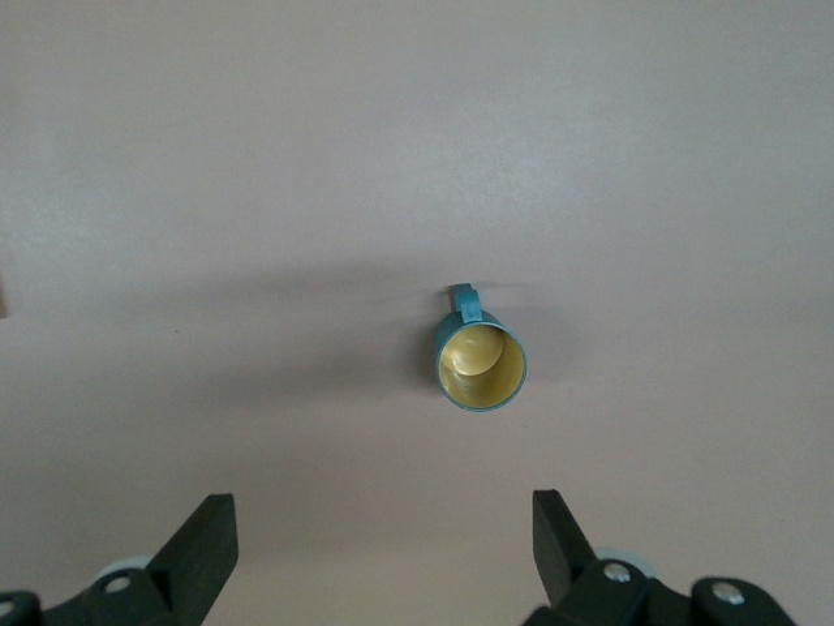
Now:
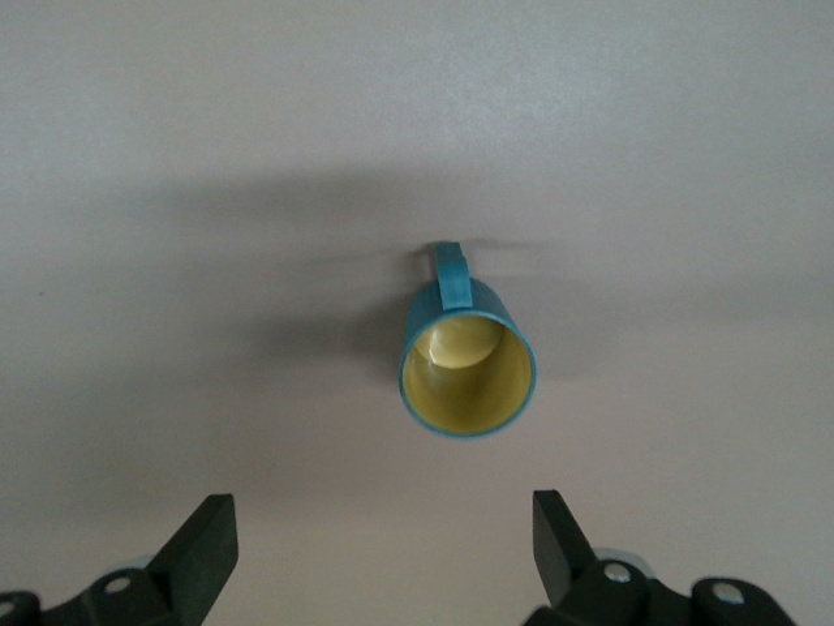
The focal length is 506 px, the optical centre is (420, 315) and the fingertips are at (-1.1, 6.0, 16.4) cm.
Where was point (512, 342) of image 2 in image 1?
[511, 345]
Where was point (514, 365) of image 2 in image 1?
[514, 363]
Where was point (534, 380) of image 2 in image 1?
[527, 366]
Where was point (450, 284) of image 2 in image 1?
[467, 306]
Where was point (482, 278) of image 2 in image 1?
[486, 309]
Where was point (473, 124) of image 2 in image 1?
[475, 206]
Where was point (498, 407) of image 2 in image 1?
[505, 390]
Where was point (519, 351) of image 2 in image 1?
[516, 350]
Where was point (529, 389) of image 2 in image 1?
[526, 372]
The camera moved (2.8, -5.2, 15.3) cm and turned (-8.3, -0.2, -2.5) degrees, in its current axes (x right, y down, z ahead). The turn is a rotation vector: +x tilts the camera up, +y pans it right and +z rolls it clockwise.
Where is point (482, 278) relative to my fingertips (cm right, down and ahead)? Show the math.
Same point in image 1: (486, 309)
Lens distortion: small
With the camera's turn undone = (486, 309) rotated by (8.3, 0.2, 2.5) degrees = (490, 238)
Disparity in y = 238 − 278 = -40 px
Pixels from centre = 238 − 315 = -77 px
Depth = (focal length × move down − pixels from centre × move ahead) / disparity = (506 × (-5.2) − (-77) × 15.3) / (-40) = (-2631.2 − (-1178.1)) / (-40) = -1453.1 / (-40) = 36.3 cm
Right of the camera = (x − centre x) × depth / focal length = (482 − 420) × 36.3 / 506 = 4.4 cm
Down from the camera = (y − centre y) × depth / focal length = (278 − 315) × 36.3 / 506 = -2.7 cm
Offset = (right, down, depth) − fingertips = (4.4, -2.7, 36.3) − (-1.1, 6.0, 16.4) = (5.5, -8.7, 19.9) cm
Would the fingertips close on that exact spot? no
